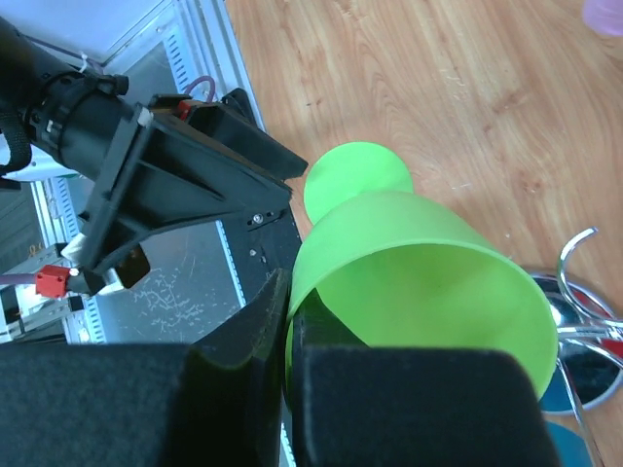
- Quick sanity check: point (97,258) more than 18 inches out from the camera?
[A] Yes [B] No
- [B] No
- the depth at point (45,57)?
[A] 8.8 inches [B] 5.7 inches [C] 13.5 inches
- [A] 8.8 inches
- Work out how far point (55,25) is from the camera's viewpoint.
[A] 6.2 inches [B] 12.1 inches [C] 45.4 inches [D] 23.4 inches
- [D] 23.4 inches
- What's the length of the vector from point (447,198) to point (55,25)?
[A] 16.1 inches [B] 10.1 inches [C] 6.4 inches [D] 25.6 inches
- [D] 25.6 inches
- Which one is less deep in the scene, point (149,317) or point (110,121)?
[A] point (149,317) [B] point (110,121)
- [B] point (110,121)
